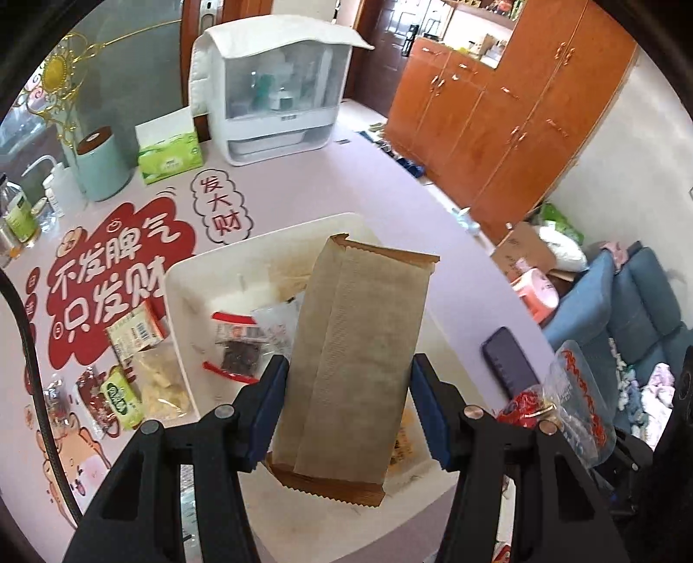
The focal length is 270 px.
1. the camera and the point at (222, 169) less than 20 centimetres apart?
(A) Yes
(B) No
(B) No
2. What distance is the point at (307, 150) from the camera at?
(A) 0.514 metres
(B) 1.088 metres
(A) 0.514 metres
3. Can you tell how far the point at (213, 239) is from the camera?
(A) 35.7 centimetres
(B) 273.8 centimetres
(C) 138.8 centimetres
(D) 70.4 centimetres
(A) 35.7 centimetres
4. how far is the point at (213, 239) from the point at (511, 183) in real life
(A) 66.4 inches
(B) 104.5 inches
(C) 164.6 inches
(A) 66.4 inches
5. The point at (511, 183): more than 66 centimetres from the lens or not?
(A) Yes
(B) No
(A) Yes
